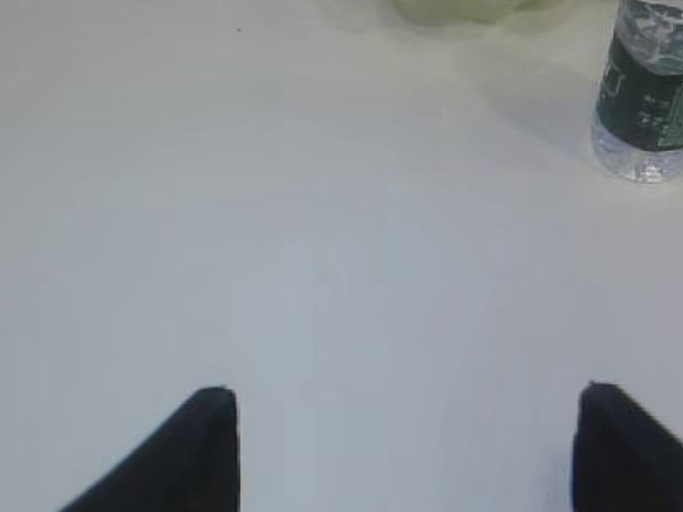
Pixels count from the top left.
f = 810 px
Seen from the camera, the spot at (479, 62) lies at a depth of 48.8cm.
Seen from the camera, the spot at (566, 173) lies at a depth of 43.1cm.
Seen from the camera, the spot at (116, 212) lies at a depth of 43.7cm.
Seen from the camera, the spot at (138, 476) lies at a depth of 9.4cm.
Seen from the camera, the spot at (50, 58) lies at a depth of 51.4cm.
